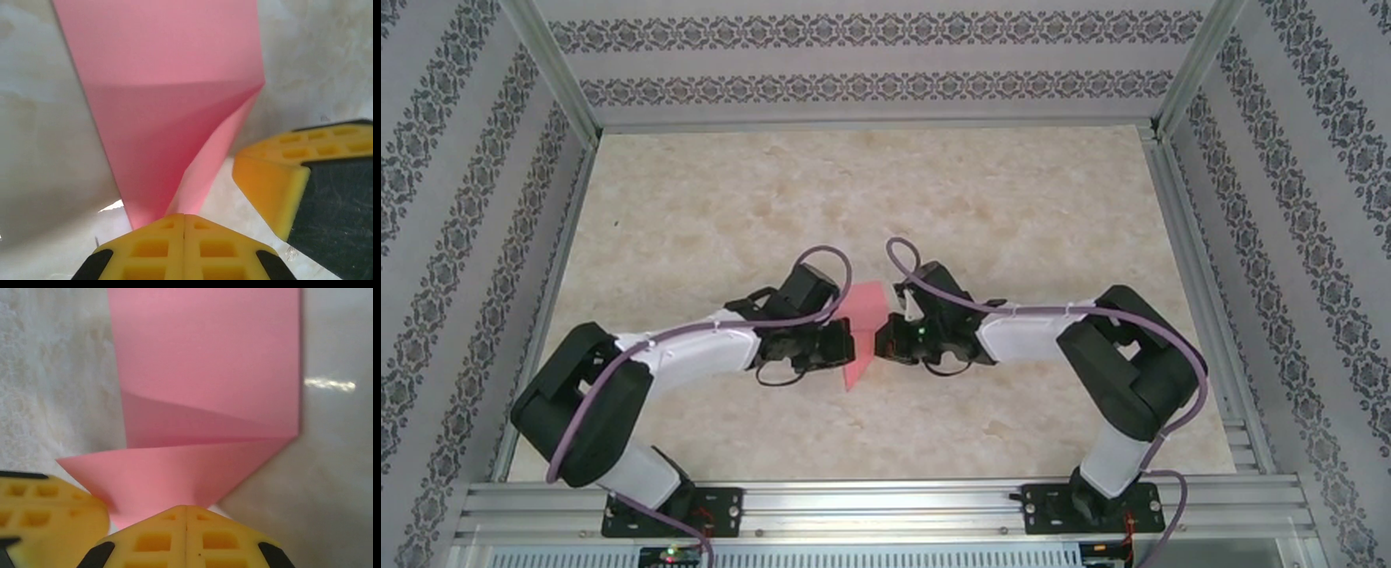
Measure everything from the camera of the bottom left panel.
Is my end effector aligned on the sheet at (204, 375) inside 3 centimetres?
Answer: Nope.
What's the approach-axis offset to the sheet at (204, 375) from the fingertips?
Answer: Approx. 0.9 inches.
